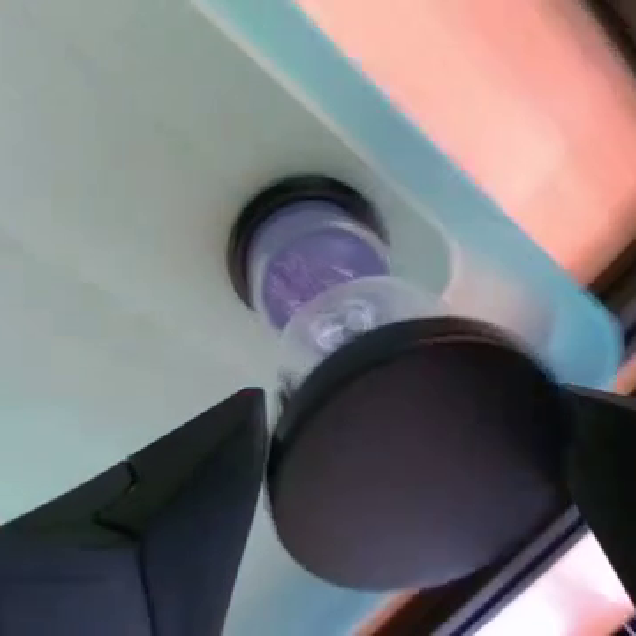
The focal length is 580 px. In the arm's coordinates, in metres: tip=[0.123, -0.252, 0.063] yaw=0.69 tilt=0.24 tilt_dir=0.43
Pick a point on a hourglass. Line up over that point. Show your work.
Hourglass: pixel (361, 398)
Going straight down, the gripper lands at: (414, 413)
Gap right in the picture ≈ -0.017 m
Gap up in the picture ≈ 0.022 m
Picture right, in the arm's axes = (cos(yaw), sin(yaw)) = (cos(0.69), sin(0.69)) = (0.771, 0.637)
Picture up, in the arm's axes = (-sin(yaw), cos(yaw)) = (-0.637, 0.771)
Move = gap right × picture right + gap up × picture up = -0.017 × (0.771, 0.637) + 0.022 × (-0.637, 0.771) = (-0.027, 0.006) m
Goal = tip + move = (0.123, -0.252) + (-0.027, 0.006) = (0.096, -0.246) m
Distance to move = √((-0.027)² + 0.006²) = 0.028 m
Already lined up (within 0.02 m)? 0.028 ≥ 0.02, so no
